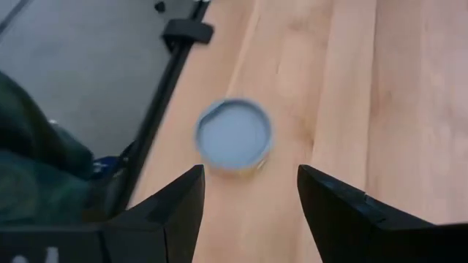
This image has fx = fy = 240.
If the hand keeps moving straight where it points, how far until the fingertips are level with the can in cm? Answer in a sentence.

The forward offset of the can from the gripper's fingertips along the gripper's pointing direction is 10.6 cm.

